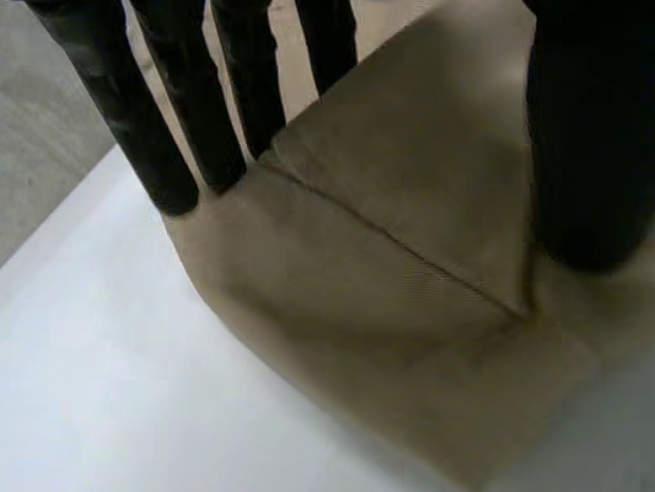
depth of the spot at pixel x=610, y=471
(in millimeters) 165mm
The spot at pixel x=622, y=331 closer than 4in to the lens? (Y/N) N
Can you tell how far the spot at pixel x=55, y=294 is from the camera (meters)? 0.411m
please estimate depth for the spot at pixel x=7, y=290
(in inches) 18.4in
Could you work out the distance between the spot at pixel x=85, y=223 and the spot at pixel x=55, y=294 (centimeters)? 9.6cm
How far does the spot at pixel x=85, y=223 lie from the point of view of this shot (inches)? 18.9in
